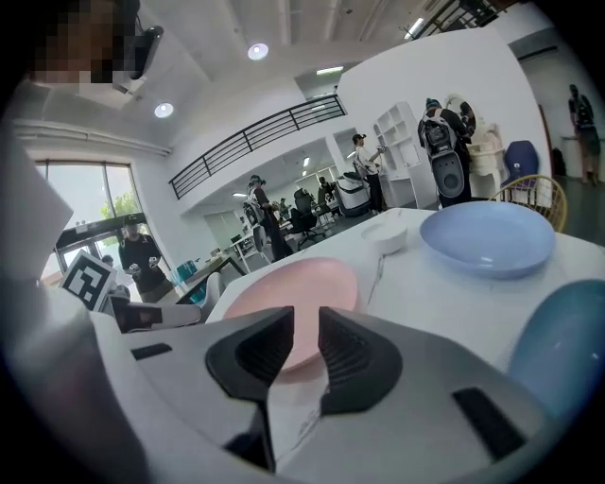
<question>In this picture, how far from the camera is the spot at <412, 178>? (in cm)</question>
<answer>188.1 cm, roughly.</answer>
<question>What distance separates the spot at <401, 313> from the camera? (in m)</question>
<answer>I'd say 0.139 m.</answer>
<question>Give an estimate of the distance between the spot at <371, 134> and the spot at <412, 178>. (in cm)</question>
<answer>Looks like 155.0 cm.</answer>
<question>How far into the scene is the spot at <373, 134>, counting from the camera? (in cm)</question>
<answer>About 252.4 cm from the camera.</answer>
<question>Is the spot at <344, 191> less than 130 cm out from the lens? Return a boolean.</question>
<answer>false</answer>
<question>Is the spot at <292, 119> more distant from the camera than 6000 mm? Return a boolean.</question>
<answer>false</answer>
